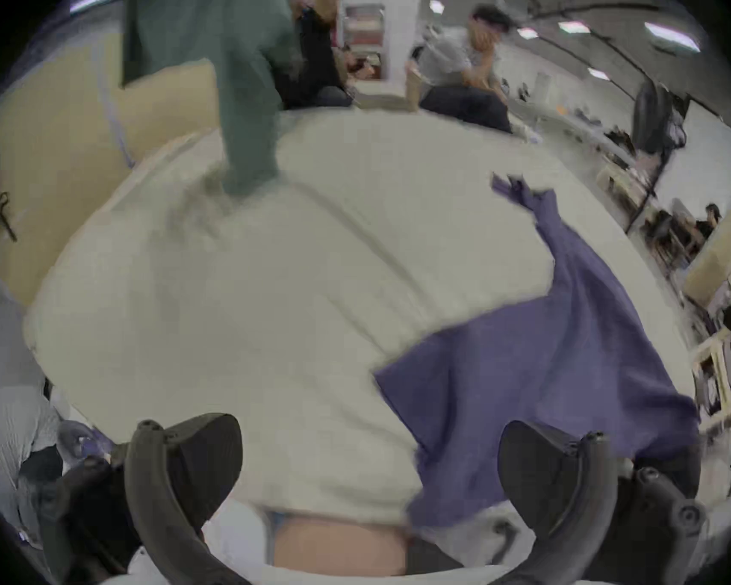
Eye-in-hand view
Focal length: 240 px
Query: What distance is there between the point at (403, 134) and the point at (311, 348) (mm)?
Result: 730 millimeters.
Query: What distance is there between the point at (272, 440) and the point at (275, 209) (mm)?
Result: 356 millimeters.
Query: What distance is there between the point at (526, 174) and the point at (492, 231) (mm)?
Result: 432 millimeters.
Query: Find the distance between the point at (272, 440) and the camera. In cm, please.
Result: 19.9 centimeters.
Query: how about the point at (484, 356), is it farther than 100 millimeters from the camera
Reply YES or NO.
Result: YES.
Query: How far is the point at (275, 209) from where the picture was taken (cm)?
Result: 39.4 centimeters.
